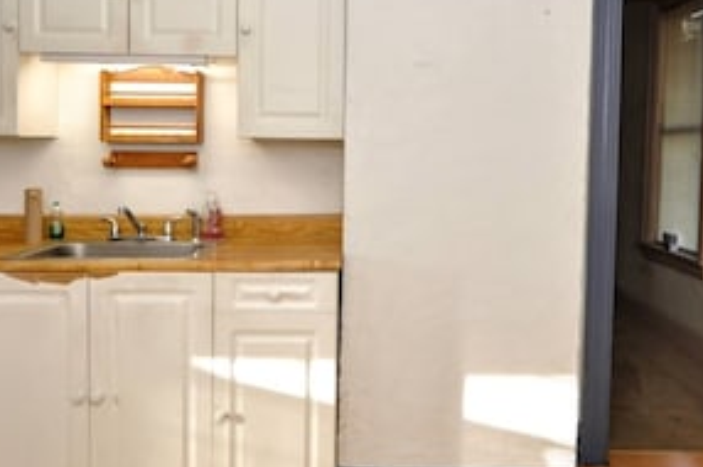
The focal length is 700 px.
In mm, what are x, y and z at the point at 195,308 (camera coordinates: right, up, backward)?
(-508, -237, -2351)

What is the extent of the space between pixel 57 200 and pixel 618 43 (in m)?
2.41

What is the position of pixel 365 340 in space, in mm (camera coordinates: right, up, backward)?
(51, -364, -2491)

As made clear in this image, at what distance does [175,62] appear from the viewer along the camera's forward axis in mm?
2634

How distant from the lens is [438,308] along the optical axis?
247 centimetres

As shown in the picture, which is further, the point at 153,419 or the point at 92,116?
the point at 92,116

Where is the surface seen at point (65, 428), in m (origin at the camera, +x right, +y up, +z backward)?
(-0.93, -0.63, -2.39)

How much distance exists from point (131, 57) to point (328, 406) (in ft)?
4.74

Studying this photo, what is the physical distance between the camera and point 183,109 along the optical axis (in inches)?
112

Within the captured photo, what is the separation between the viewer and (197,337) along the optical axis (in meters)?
2.36

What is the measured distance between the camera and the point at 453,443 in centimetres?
253

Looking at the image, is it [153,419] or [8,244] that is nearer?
[153,419]

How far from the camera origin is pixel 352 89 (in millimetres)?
2384

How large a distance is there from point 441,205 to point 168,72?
1266 millimetres

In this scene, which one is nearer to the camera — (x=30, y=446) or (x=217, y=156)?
(x=30, y=446)

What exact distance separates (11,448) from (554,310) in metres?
1.87

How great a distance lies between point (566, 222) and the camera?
2414 millimetres

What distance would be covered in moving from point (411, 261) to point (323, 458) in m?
0.72

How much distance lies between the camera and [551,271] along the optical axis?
244 cm

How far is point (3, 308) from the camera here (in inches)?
92.0

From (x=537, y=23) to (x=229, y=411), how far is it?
167 cm
